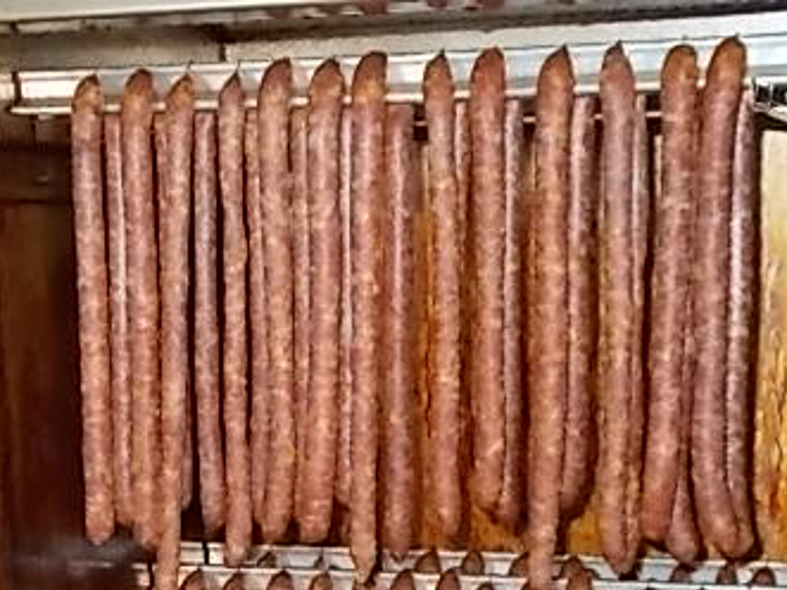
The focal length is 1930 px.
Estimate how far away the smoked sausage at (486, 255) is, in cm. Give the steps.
Opposite edges: (486, 49), (486, 515)
Physical size ≈ 35.9 cm
Size in pixels = 515 - 49 = 466 px
Depth = focal length × physical size / size in pixels = 1930 × 35.9 / 466 = 148.7 cm
